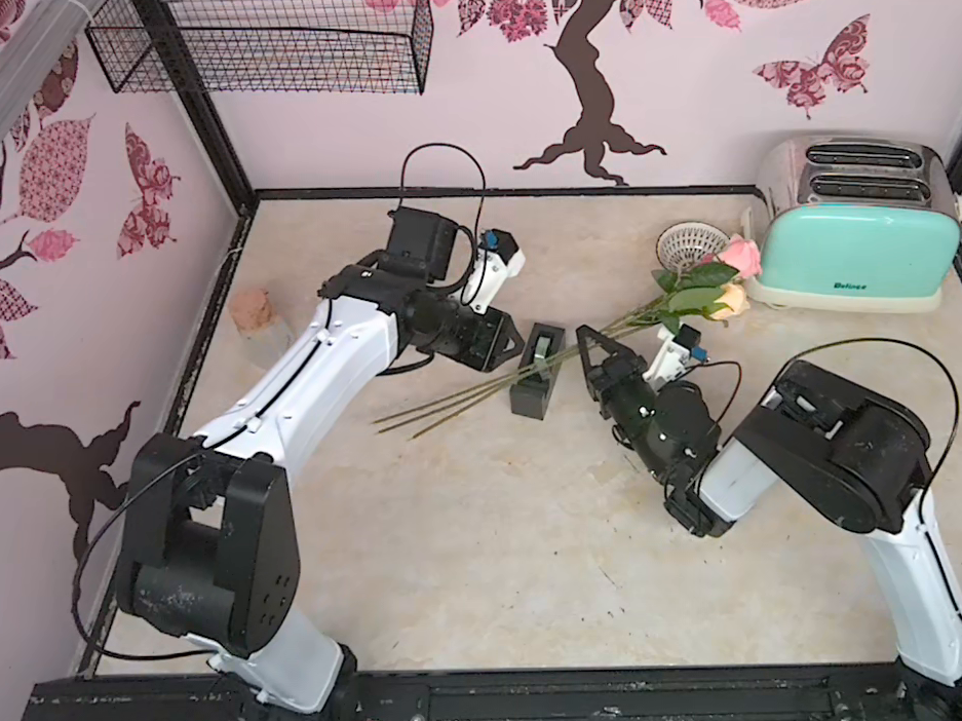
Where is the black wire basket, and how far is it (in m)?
(282, 13), 0.957 m
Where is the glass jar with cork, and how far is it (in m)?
(255, 311), 0.948 m
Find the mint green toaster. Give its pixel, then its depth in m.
(855, 224), 0.975 m
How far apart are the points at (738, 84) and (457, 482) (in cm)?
70.7
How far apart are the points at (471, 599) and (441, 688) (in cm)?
9.0
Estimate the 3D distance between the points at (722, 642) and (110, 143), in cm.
89.2
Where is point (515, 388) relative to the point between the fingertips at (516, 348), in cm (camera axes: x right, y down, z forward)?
-0.6, 6.0, 7.6
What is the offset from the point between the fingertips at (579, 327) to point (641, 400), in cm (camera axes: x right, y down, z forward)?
6.8, 7.6, -7.5
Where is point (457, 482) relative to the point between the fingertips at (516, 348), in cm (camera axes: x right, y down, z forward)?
-7.7, 17.2, 5.3
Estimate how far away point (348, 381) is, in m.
0.564
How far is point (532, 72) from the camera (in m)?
1.112
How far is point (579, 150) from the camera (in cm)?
121.9
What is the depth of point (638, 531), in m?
0.884
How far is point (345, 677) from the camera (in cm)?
66.9
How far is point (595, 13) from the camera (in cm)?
104.4
